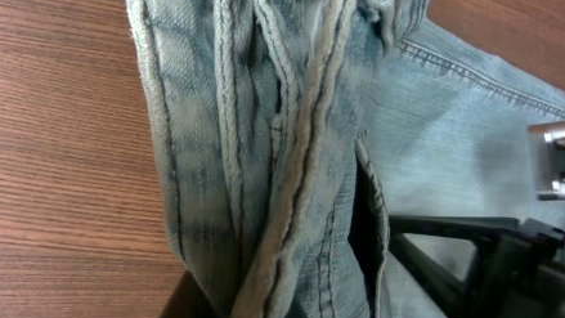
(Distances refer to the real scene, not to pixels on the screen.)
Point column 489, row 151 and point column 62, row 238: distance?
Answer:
30.2 centimeters
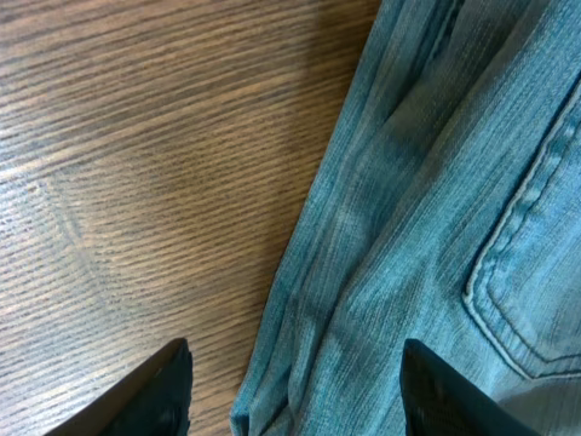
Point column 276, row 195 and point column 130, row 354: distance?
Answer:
6.8 centimeters
